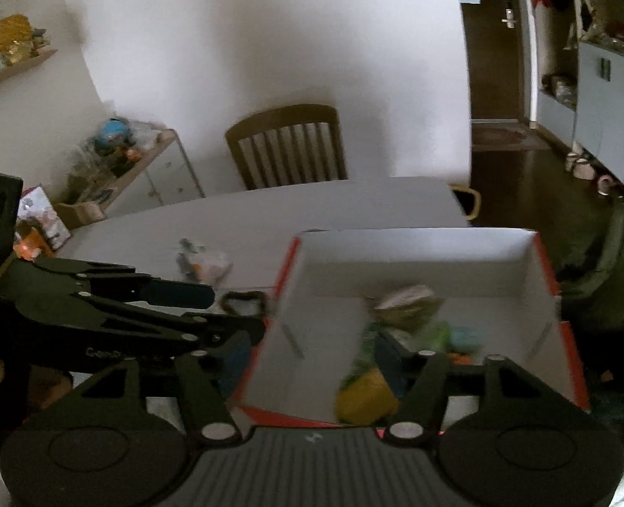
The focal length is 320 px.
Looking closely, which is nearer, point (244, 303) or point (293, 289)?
point (293, 289)

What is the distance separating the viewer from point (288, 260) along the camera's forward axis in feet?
1.14

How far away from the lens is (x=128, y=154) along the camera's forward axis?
1.13m

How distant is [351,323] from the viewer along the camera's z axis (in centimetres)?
38.5

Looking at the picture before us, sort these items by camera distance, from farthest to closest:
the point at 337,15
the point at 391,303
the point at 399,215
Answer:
the point at 337,15, the point at 399,215, the point at 391,303

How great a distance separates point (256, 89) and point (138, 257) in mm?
871

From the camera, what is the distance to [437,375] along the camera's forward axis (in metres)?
0.08

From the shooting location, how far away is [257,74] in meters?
1.11

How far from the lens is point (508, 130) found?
2287mm

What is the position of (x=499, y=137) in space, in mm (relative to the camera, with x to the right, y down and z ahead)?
(1583, -987, 2224)

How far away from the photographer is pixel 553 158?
187.2 cm

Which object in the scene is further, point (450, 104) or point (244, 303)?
point (450, 104)

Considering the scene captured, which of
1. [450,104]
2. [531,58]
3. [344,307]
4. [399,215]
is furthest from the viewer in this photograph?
[531,58]

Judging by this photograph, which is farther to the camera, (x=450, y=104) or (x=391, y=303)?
(x=450, y=104)

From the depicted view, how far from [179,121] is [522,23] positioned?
2.81 metres

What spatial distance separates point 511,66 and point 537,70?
0.873 ft

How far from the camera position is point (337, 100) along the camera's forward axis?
116.3 centimetres

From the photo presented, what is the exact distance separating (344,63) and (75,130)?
1173mm

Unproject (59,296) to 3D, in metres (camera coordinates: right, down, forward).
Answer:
(-0.129, 0.021, 0.123)

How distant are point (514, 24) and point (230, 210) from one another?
9.597 feet

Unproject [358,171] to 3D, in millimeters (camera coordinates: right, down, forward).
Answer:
(206, -367, 1377)

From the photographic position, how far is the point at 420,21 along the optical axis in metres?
0.89

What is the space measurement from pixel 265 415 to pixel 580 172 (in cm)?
245.3
